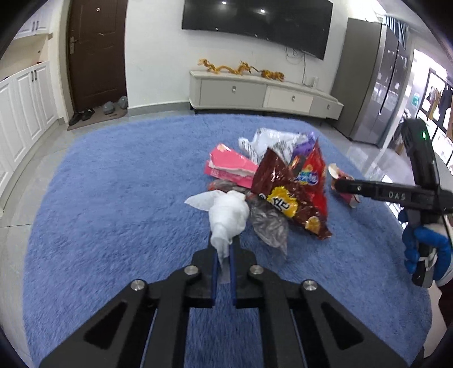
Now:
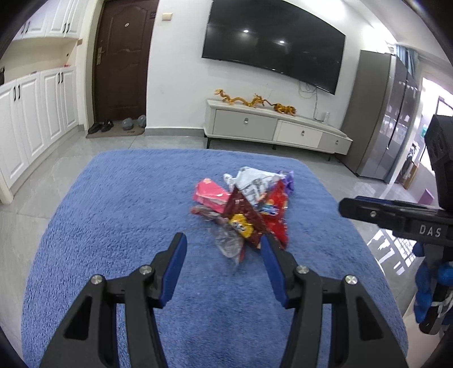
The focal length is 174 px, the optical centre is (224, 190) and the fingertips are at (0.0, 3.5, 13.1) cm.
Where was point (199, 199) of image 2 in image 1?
[213, 173]
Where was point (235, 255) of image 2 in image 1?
[282, 243]
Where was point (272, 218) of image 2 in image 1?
[312, 188]
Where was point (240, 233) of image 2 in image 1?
[283, 212]
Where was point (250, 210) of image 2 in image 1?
[292, 180]
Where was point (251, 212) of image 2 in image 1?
[293, 182]
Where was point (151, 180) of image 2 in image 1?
[144, 157]
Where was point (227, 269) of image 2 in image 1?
[269, 260]
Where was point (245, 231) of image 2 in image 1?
[289, 208]
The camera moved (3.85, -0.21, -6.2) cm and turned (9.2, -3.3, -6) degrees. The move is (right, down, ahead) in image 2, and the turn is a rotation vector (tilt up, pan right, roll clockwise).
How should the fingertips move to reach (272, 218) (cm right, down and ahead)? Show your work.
In image 1: (312, 188)
Lens distortion: too large to triangulate
Depth ≈ 21.7 cm
Right of the camera ≈ 6.2 cm
Down from the camera ≈ 3.5 cm
From the fingertips = (right, down, depth) - fingertips = (6.2, 3.5, 21.7) - (0.0, 3.5, 13.1) = (6.2, 0.0, 8.6) cm
Would the fingertips close on that exact spot? no
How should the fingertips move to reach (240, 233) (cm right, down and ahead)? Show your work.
In image 1: (283, 212)
Lens distortion: small
With the camera's turn undone = (283, 212) rotated by (-9.2, 3.3, 6) degrees = (293, 249)
Disparity in x = 293 - 240 = 53 px
Pixels from centre = 293 - 224 = 69 px
Depth = (focal length * move right - pixels from centre * move ahead) / disparity = (174 * 3.85 - 69 * (-6.2)) / 53 = (669.9 - (-427.8)) / 53 = 1097.7 / 53 = 20.7 cm
Right of the camera = (x - centre x) * depth / focal length = (240 - 224) * 20.7 / 174 = 1.9 cm
Down from the camera = (y - centre y) * depth / focal length = (233 - 190) * 20.7 / 174 = 5.1 cm
From the fingertips = (right, down, depth) - fingertips = (1.9, 5.1, 20.7) - (0.0, 3.5, 13.1) = (1.9, 1.6, 7.6) cm
Would the fingertips close on that exact spot? no
